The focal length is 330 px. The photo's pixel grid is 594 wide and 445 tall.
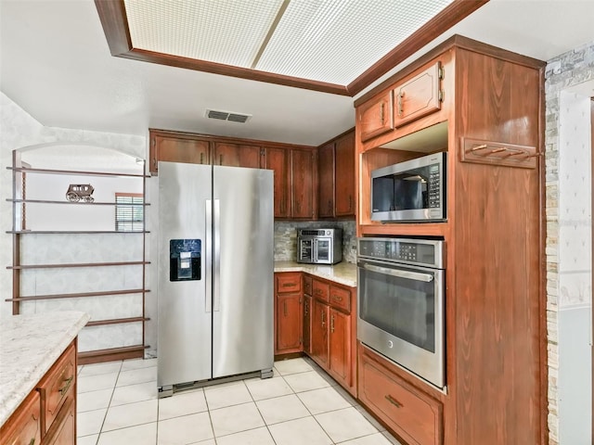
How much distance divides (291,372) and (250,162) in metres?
2.15

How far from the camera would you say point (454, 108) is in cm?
163

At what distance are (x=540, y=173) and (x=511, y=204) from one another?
0.97 feet

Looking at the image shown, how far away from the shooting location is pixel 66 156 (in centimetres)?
324

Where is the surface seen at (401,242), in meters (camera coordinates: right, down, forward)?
(0.61, 0.12, 1.95)

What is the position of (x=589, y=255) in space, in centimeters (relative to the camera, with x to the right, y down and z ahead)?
(167, 19, 190)

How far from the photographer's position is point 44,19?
1536mm

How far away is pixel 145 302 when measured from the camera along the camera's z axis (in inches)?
138

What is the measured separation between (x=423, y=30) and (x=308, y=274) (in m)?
2.21

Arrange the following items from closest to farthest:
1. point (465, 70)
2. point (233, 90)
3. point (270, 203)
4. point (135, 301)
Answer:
point (465, 70) → point (233, 90) → point (270, 203) → point (135, 301)

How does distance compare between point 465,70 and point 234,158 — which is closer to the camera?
point 465,70

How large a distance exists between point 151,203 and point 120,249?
0.57 metres

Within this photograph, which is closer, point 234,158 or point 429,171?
point 429,171

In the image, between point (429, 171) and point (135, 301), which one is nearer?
point (429, 171)

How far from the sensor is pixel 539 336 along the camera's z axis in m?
1.84

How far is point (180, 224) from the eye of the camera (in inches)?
104

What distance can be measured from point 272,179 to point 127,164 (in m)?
1.63

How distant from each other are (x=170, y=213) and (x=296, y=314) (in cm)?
155

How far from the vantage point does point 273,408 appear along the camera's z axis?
7.99 ft

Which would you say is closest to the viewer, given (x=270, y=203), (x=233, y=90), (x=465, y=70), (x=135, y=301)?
(x=465, y=70)

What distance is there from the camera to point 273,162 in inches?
147

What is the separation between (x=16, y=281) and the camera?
3029 mm

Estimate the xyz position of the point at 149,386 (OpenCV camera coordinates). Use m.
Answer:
(-1.23, 1.37, 2.79)
